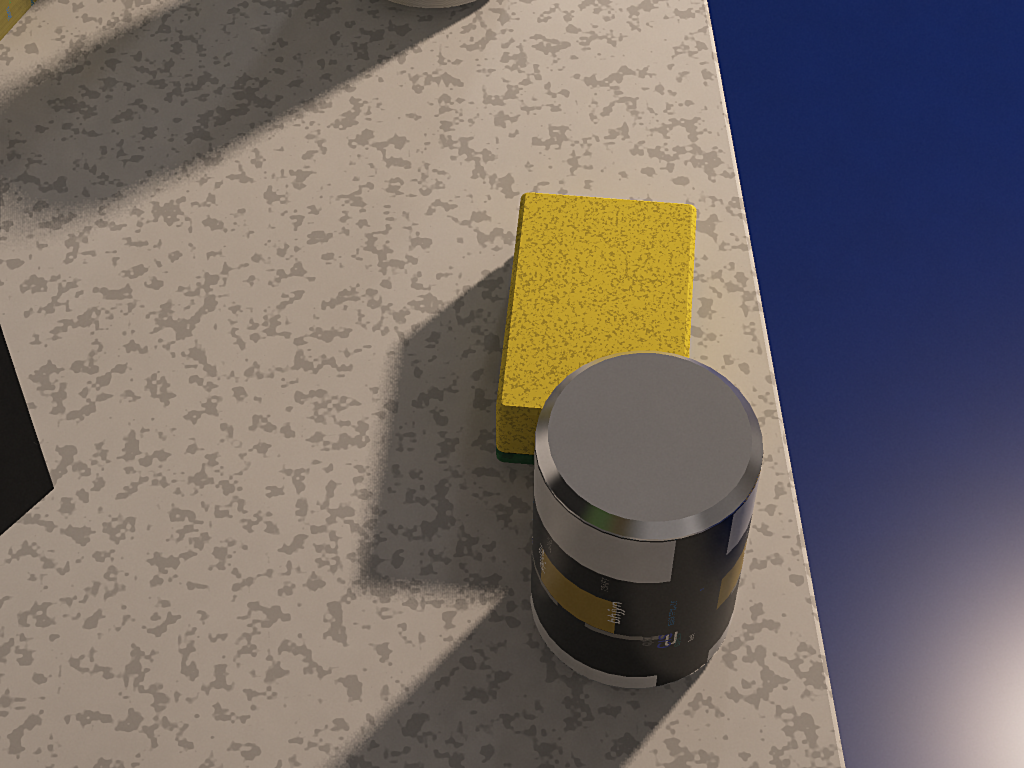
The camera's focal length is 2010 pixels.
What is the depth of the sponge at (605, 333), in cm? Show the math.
Physical size: about 7.0 cm
Opposite edges: (505, 326), (689, 340)
Size in the image = sqrt((689 - 505)^2 + (340 - 326)^2) = 185 px
Depth = focal length * physical size / size in the image = 2010 * 7.0 / 185 = 76.1 cm
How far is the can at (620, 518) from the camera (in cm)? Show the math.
Physical size: about 7.1 cm
Opposite edges: (533, 515), (749, 524)
Size in the image = sqrt((749 - 533)^2 + (524 - 515)^2) = 216 px
Depth = focal length * physical size / size in the image = 2010 * 7.1 / 216 = 66.1 cm
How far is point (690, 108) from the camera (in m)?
0.884
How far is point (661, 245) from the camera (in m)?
0.791
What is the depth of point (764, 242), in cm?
200.9
